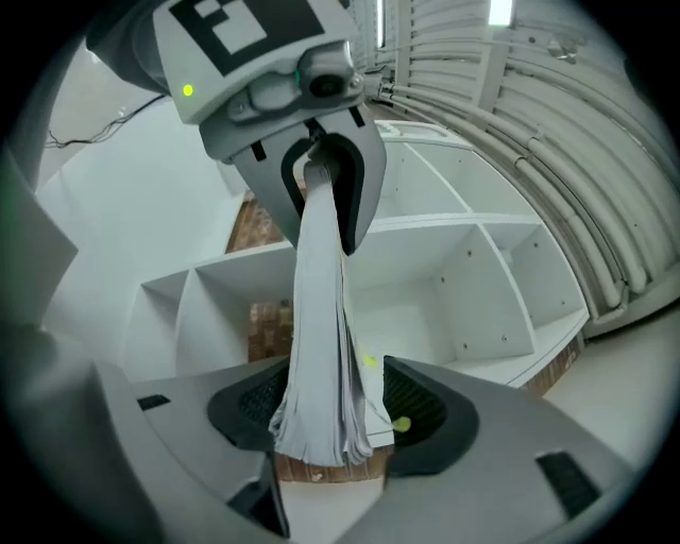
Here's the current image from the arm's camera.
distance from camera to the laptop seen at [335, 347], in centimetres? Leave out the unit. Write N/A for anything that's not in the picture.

N/A

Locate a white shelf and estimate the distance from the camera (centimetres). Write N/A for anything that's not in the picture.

[478, 277], 26.5 centimetres

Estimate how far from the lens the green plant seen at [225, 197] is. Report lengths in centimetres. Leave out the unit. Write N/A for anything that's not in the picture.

N/A

